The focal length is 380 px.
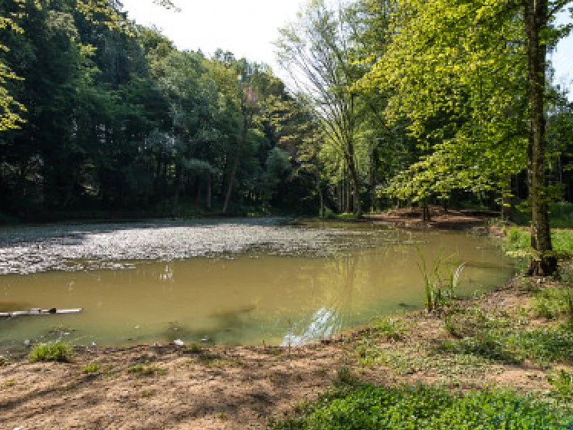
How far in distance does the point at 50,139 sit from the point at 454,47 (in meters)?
28.4

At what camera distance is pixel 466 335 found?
14.1 ft

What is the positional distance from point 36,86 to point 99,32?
1034cm

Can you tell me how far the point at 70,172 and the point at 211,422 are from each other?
31371 millimetres

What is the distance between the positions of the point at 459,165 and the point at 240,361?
572 cm

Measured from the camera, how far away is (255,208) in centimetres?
4209

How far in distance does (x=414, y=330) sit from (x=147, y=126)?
33.2 meters

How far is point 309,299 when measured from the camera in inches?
280

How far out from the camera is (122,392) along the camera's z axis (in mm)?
3396

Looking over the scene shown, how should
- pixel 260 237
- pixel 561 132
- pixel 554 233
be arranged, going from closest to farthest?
pixel 561 132, pixel 554 233, pixel 260 237

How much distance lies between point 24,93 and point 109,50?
429 inches

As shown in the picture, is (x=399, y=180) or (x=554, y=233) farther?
(x=554, y=233)

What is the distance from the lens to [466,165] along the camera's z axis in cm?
740

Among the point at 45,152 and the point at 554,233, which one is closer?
the point at 554,233

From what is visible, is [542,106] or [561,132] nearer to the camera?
[542,106]

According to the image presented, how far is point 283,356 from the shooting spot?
4.25 meters

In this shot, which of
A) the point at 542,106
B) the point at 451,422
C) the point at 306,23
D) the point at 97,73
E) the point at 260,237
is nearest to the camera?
the point at 451,422

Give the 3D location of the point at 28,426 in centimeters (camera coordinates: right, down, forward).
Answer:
(-178, 147, 295)

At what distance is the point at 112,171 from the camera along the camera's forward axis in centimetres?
3272

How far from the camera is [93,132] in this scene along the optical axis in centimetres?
3085

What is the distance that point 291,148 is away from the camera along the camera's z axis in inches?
1717

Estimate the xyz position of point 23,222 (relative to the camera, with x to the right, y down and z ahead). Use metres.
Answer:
(-15.71, 0.36, 24.90)

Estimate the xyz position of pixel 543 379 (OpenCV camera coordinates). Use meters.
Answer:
(2.19, 1.39, 3.06)
